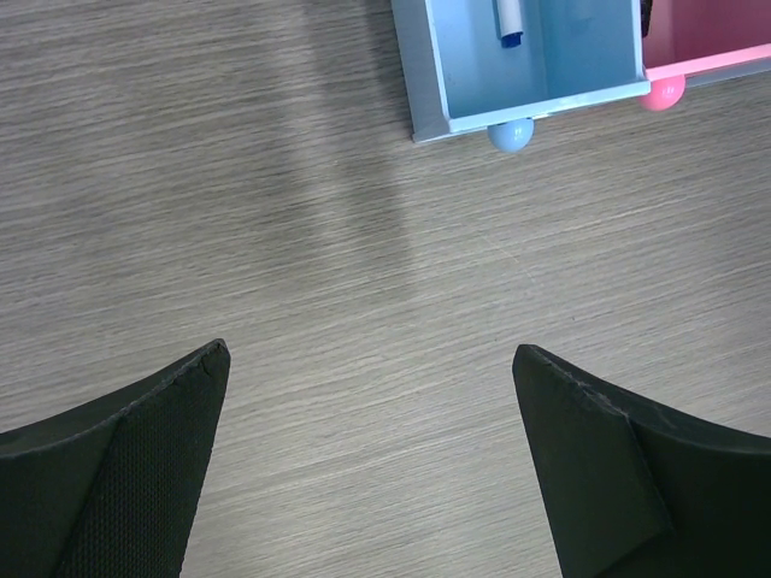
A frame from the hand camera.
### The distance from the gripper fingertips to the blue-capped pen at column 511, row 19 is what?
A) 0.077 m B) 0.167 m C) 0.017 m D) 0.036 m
B

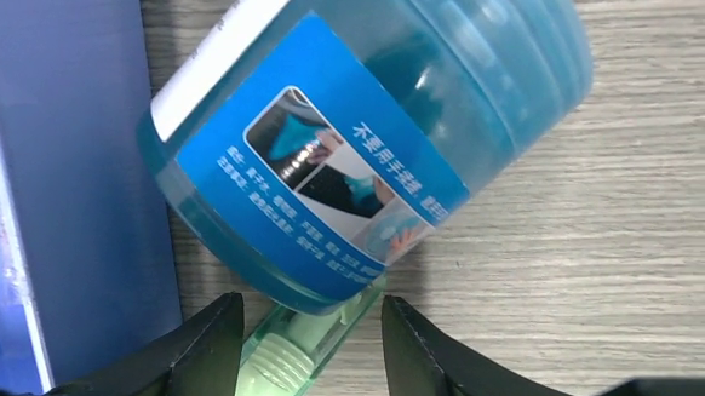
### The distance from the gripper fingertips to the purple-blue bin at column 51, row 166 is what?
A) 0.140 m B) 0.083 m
B

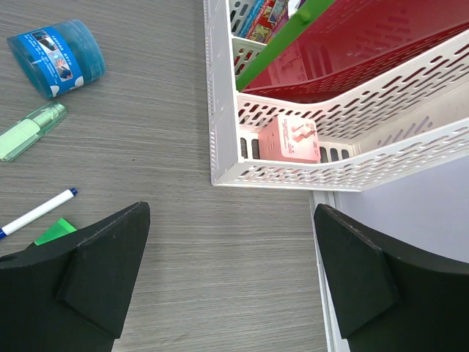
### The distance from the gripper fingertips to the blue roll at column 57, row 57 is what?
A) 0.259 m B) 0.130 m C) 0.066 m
A

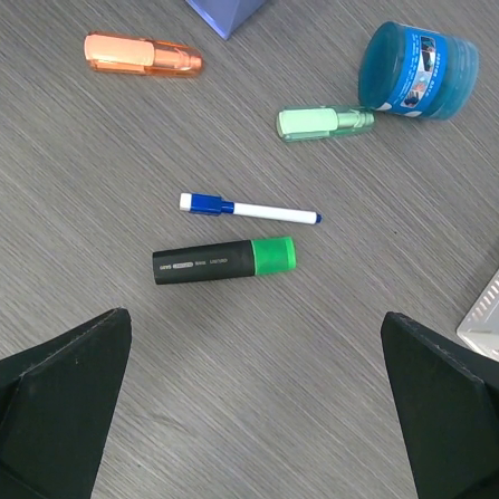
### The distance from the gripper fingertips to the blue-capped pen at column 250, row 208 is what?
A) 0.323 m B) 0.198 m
B

